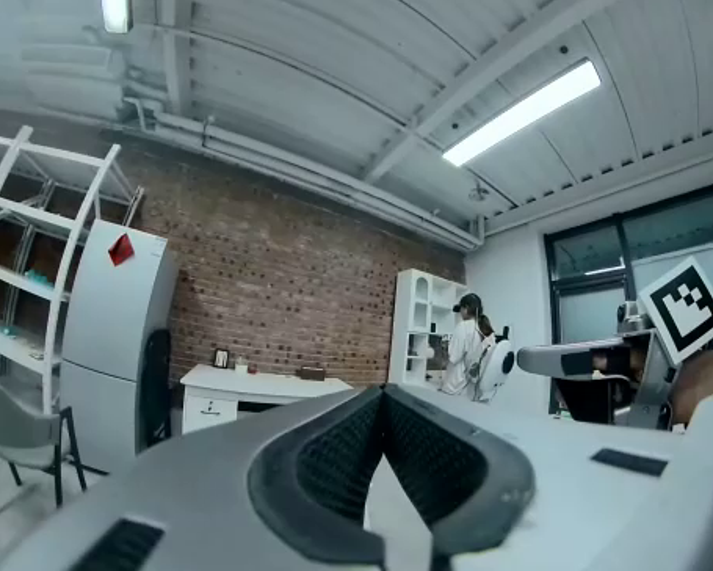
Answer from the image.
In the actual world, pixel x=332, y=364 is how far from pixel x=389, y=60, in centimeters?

247 centimeters

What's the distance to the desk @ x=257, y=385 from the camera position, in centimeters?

148 centimeters

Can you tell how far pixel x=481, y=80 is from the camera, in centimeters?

103 centimeters

